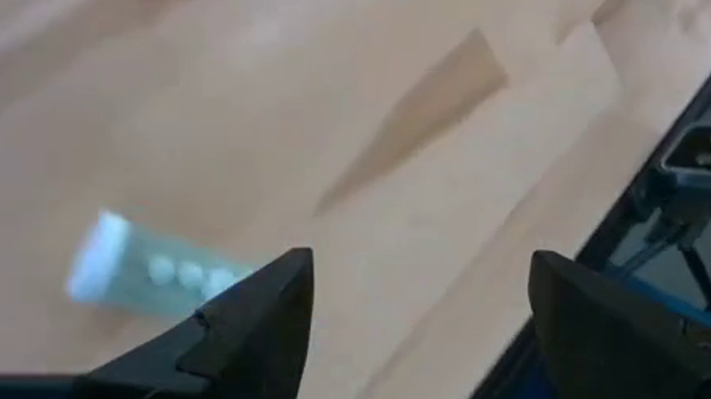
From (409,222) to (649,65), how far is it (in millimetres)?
189

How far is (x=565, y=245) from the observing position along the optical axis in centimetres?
27.6

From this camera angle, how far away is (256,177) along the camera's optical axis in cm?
19.9

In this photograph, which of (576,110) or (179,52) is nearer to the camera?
(179,52)

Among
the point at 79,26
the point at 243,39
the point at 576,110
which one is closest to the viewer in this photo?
the point at 79,26

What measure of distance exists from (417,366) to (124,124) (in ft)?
0.519

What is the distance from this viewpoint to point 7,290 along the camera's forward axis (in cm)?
16.7

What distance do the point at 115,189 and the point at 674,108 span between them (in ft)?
1.035

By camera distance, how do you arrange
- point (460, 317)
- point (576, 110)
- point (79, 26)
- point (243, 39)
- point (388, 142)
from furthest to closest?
point (576, 110), point (460, 317), point (388, 142), point (243, 39), point (79, 26)

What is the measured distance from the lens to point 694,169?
10.72 inches

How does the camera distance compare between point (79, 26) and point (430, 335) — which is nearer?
point (79, 26)

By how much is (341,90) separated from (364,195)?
0.145ft

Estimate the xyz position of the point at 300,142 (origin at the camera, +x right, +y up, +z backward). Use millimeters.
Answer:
(-21, 22, -205)

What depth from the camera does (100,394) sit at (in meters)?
0.037

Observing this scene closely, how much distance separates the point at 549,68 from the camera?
26.2cm

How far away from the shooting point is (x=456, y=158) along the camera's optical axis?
9.43 inches

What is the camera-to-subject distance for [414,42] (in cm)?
22.4

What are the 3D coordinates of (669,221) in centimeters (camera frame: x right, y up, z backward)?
(17.5, -1.2, -27.9)

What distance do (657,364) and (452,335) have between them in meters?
0.185

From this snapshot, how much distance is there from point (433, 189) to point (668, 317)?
16.3 centimetres

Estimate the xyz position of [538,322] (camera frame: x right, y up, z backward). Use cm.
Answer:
(3.6, -2.4, -10.1)

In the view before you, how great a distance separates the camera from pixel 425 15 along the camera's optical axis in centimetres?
22.6

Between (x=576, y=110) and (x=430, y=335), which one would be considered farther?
(x=576, y=110)
